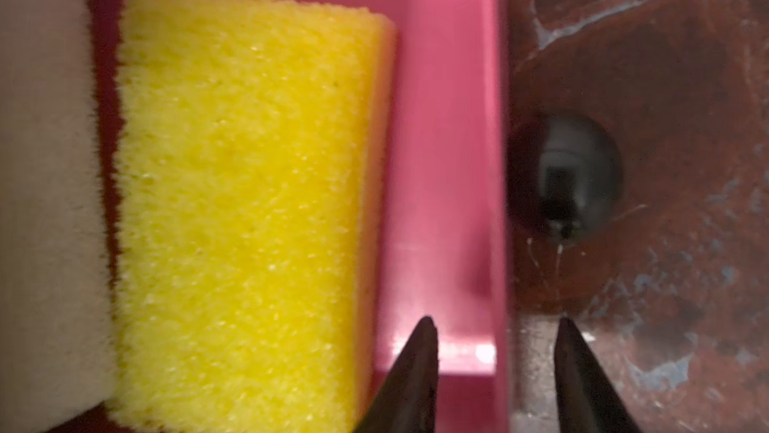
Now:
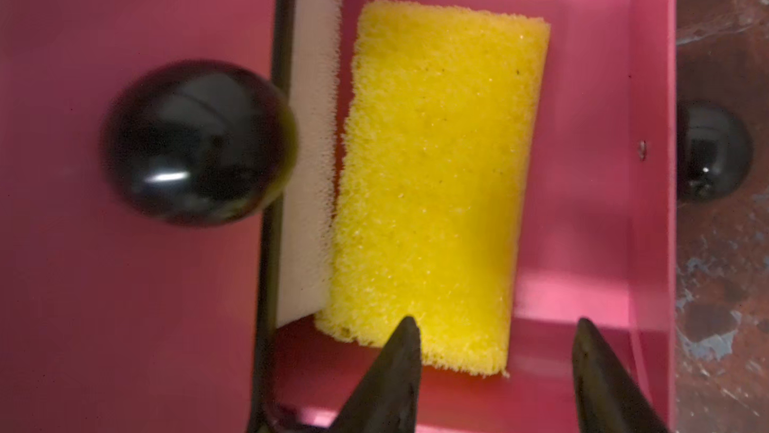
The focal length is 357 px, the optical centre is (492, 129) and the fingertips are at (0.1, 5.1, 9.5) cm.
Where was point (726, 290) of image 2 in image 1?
[680, 310]
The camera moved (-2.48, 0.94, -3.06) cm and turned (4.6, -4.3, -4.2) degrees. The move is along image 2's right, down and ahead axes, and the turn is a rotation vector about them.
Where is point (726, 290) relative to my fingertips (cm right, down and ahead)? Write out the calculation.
Same point in image 1: (680, 310)
Lens distortion: small
Corrected for the turn = (680, 310) rotated by (-4.6, 4.3, 4.2) degrees = (710, 373)
Disparity in y = 373 - 290 = 83 px
Pixels from centre = 373 - 129 = 244 px
Depth = (focal length · move down - pixels from centre · move ahead) / disparity = (357 · 0.94 - 244 · (-3.06)) / 83 = (335.58 - (-746.64)) / 83 = 1082.22 / 83 = 13.0 cm
Right of the camera ≈ 8.6 cm
Down from the camera ≈ 5.5 cm
From the fingertips = (right, down, depth) - fingertips = (8.6, 5.5, 13.0) - (0.1, 5.1, 9.5) = (8.5, 0.4, 3.5) cm
Is that point where the fingertips would close? no
